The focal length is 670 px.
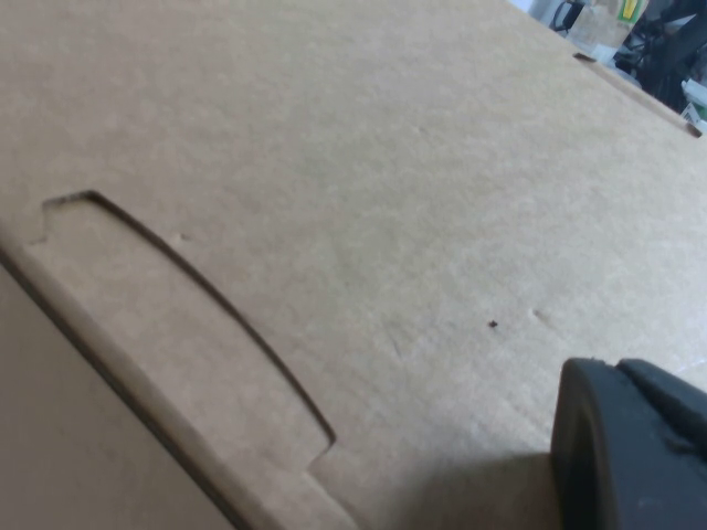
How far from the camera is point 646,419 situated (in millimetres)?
94

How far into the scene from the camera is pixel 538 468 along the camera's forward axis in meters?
0.11

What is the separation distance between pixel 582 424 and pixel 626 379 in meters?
0.01

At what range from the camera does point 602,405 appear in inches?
3.78

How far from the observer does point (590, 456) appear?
0.09 meters

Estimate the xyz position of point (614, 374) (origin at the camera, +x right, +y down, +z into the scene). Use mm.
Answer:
(43, 16, 108)

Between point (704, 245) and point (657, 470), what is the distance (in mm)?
120

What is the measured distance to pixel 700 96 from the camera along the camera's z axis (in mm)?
2108

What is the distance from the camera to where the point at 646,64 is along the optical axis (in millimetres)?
2277

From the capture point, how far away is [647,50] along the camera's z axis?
226.7cm

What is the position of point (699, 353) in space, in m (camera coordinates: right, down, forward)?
(0.077, 0.017, 0.146)

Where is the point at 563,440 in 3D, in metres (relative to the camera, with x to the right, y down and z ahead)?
(0.035, 0.027, 0.108)

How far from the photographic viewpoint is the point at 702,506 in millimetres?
73

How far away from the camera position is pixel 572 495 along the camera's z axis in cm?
10.3
